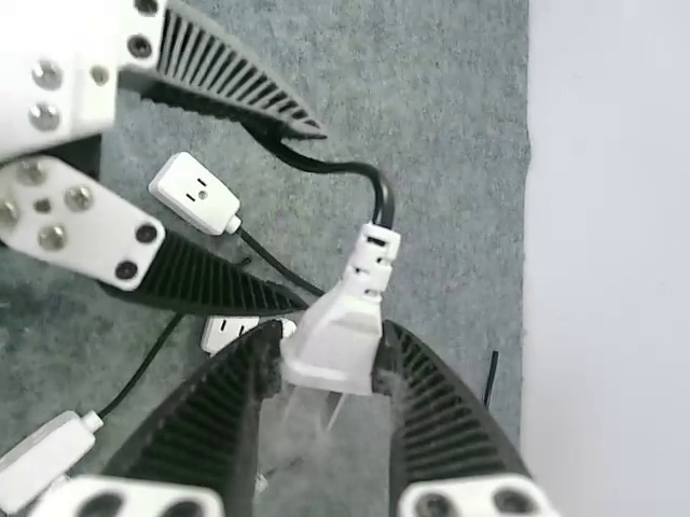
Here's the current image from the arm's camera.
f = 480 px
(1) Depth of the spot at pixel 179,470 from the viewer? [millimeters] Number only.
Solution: 80
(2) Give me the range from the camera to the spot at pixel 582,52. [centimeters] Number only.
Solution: 45.3
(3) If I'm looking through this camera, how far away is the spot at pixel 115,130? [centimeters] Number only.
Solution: 28.7
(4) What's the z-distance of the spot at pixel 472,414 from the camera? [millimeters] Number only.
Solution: 95
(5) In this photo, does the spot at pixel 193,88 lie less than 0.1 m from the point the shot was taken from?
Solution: No.
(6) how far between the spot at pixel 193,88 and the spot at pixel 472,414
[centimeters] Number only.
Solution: 11.3
